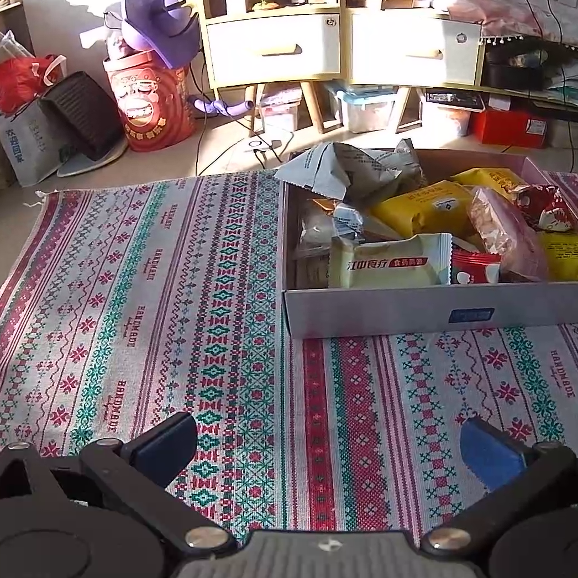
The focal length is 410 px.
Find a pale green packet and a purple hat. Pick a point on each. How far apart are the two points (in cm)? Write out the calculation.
Pale green packet: pixel (389, 269), depth ≈ 27.6 cm
Purple hat: pixel (146, 14), depth ≈ 82.1 cm
Difference across the image ≈ 99.1 cm
Depth difference = 82.1 - 27.6 = 54.5 cm
Total distance = √(difference across the image² + depth difference²) = √(99.1² + 54.5²) = 113.1 cm
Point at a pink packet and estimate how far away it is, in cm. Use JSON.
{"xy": [508, 236], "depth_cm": 25.5}
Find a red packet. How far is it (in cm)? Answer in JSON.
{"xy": [546, 208], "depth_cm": 27.8}
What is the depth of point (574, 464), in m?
0.082
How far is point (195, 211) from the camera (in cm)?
38.9
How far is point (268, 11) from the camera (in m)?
0.856
